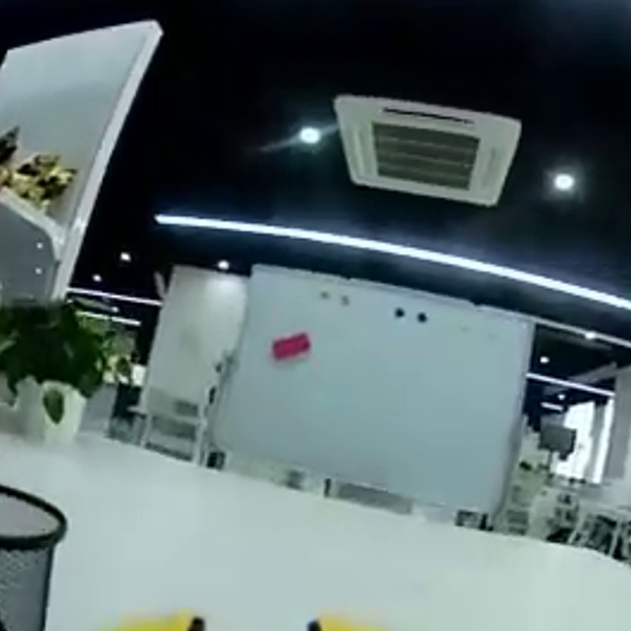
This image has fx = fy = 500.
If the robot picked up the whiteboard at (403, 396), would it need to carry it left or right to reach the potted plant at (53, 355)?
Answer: Left
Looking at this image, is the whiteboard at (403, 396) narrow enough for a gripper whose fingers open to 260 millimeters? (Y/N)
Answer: N
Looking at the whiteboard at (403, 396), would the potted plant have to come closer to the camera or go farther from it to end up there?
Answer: Farther
